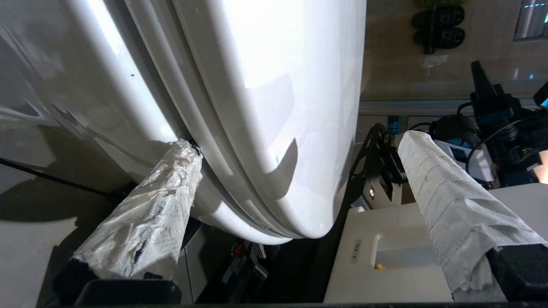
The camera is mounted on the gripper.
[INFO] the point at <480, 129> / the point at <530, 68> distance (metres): 1.2
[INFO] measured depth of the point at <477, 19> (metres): 1.3
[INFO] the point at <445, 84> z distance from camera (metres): 1.4
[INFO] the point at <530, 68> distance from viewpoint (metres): 1.3
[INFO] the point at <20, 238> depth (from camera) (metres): 0.4
